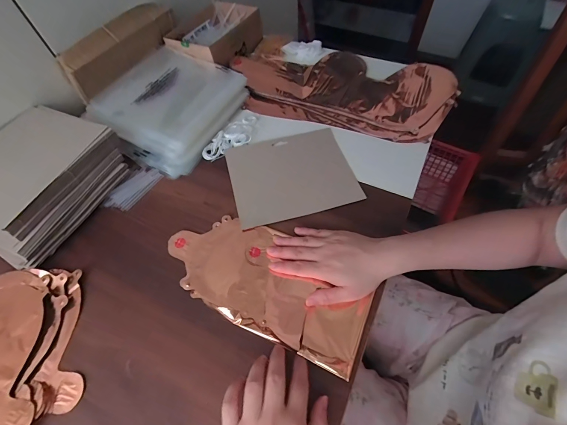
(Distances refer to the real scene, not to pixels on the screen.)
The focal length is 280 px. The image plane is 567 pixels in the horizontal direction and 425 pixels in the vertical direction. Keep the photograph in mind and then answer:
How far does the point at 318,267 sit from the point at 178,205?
0.790 ft

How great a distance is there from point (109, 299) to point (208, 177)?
22.4 centimetres

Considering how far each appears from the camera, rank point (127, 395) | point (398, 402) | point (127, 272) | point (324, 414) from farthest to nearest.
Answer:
point (398, 402), point (127, 272), point (127, 395), point (324, 414)

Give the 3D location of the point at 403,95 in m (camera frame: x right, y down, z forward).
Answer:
(0.237, -0.231, 0.559)

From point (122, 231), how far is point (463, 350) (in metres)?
0.516

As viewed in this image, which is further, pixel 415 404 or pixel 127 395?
pixel 415 404

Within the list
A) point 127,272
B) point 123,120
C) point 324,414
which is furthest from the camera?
point 123,120

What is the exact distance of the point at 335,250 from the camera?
1.172 feet

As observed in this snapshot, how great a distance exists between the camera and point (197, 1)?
742mm

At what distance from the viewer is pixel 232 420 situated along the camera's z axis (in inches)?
10.05

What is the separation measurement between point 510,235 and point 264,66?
1.672ft

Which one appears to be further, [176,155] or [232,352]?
[176,155]

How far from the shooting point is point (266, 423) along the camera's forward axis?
25.0cm

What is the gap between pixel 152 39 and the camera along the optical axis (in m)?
0.557

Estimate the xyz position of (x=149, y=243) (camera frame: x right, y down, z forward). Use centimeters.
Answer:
(-19.4, 4.5, 40.9)

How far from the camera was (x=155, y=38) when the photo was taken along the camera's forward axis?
0.560 meters

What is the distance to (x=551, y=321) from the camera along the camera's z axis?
0.251 metres

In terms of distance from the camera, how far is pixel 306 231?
39.4 centimetres

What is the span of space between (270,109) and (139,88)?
244 mm

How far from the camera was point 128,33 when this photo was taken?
52.6 cm

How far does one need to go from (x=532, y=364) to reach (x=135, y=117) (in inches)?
23.82

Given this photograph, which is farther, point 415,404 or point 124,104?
point 124,104

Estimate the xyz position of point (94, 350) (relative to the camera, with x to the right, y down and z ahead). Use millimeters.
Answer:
(-225, 164, 336)
